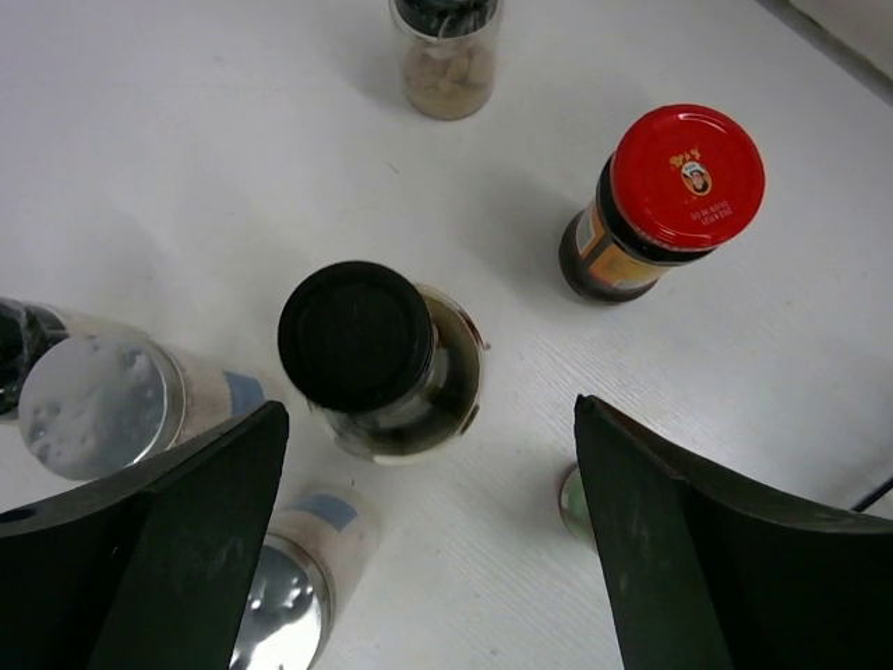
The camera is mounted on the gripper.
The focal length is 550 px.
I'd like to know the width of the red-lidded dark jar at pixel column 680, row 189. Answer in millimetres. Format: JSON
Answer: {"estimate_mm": 61}
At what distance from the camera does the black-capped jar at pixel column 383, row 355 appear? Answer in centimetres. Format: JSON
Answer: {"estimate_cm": 10.8}
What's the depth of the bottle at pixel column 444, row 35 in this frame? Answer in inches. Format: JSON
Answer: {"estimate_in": 11.5}
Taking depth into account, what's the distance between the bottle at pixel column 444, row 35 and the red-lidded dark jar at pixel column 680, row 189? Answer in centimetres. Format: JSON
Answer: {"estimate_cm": 15.3}
